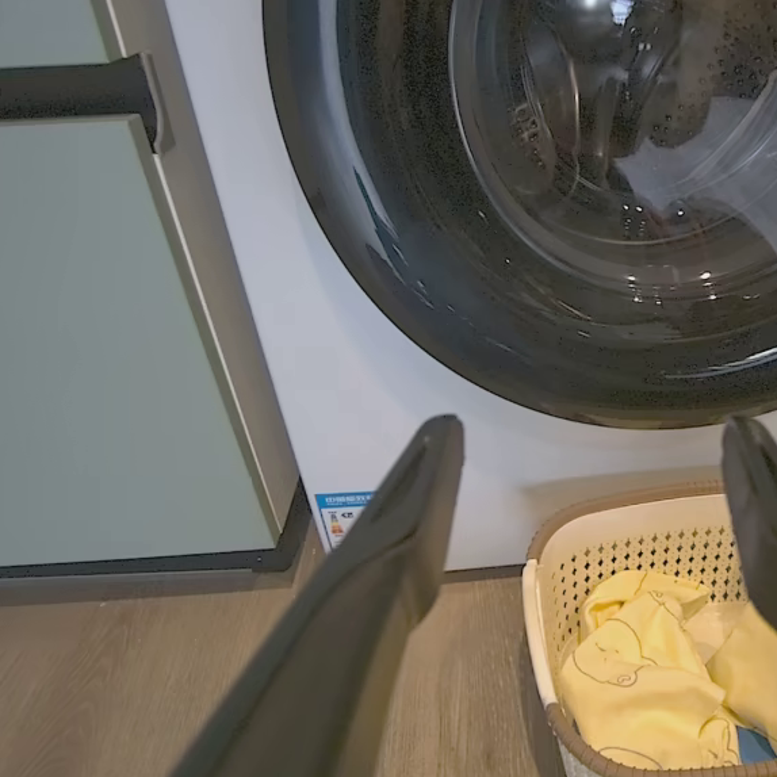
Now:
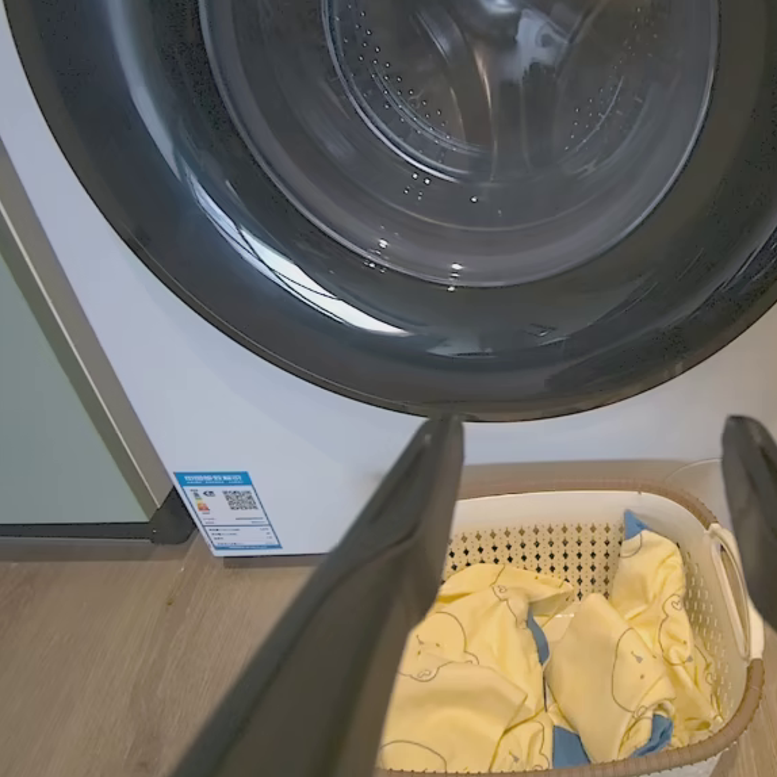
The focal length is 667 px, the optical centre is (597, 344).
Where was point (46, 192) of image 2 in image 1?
[244, 206]
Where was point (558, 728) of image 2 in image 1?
[734, 724]
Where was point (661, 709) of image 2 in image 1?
out of view
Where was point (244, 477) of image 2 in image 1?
hidden
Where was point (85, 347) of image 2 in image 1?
[246, 366]
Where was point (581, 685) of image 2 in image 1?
[755, 680]
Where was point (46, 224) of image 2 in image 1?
[236, 238]
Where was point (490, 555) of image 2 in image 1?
[634, 561]
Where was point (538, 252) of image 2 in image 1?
[722, 263]
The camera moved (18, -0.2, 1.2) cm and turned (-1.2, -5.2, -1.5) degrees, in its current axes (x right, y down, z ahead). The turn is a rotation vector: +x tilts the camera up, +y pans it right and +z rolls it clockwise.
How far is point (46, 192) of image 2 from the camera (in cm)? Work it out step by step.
Match in image 1: (244, 206)
Lens distortion: too large to triangulate
Estimated depth: about 42.5 cm
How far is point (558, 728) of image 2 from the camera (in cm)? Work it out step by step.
Match in image 1: (734, 724)
Lens distortion: small
Corrected for the turn = (734, 724) rotated by (1.2, 5.2, 1.5) degrees = (786, 718)
Disparity in x = 786 - 558 = 228 px
Pixels from centre = 786 - 597 = 189 px
Depth = (focal length * move right - pixels from centre * move ahead) / disparity = (667 * 18 - 189 * 1.2) / 228 = (12006 - 226.8) / 228 = 11779.2 / 228 = 51.7 cm
